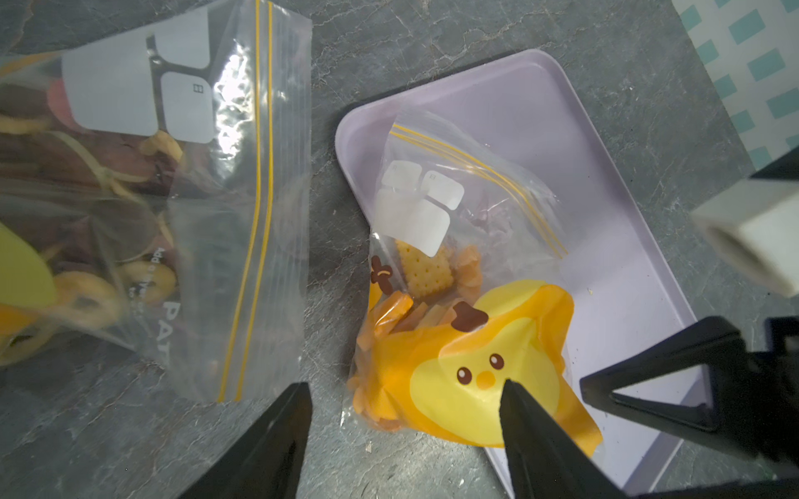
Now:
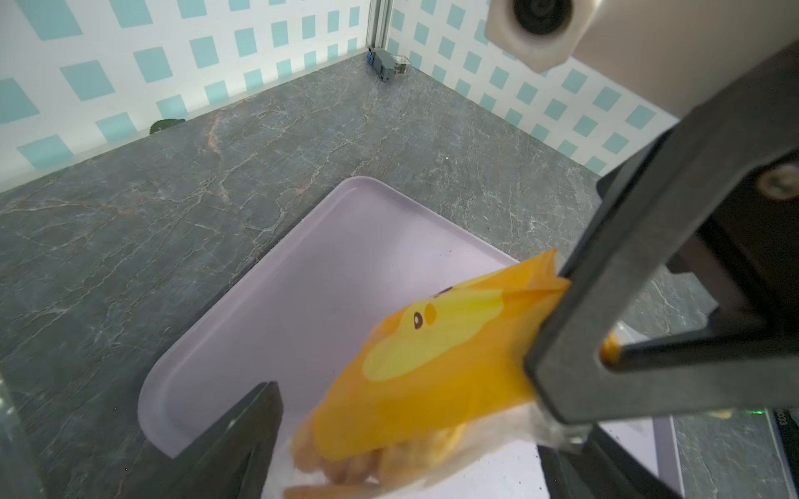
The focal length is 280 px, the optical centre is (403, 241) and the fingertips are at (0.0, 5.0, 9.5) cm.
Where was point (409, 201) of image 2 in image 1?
[579, 108]
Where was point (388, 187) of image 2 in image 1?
[568, 82]
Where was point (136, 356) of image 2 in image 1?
[334, 99]
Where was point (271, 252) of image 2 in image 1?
[445, 79]
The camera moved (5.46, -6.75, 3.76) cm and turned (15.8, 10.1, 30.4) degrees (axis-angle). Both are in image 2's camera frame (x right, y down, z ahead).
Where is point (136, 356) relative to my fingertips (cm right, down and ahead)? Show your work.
Same point in image 1: (334, 99)
Lens distortion: small, but non-square pixels can throw off triangulation
Estimated depth ≈ 19.0 cm
Right of the camera ≈ -18.2 cm
Down from the camera ≈ 7.4 cm
Offset = (right, down, depth) - fingertips = (-18.2, 7.4, 19.0) - (0.0, 5.0, 9.5) = (-18.2, 2.4, 9.5) cm
Is that point where the fingertips would close? no
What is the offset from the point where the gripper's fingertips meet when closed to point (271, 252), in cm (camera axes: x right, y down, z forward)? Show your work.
Same point in image 1: (445, 79)
Lens distortion: small, but non-square pixels can throw off triangulation
Estimated depth ≈ 24.4 cm
Right of the camera = (x - centre x) * depth / focal length = (271 - 403) * 24.4 / 280 = -11.5 cm
Down from the camera = (y - centre y) * depth / focal length = (252 - 241) * 24.4 / 280 = 1.0 cm
Offset = (right, down, depth) - fingertips = (-11.5, 1.0, 24.4) - (0.0, 5.0, 9.5) = (-11.5, -4.0, 14.9) cm
Is that point where the fingertips would close? no
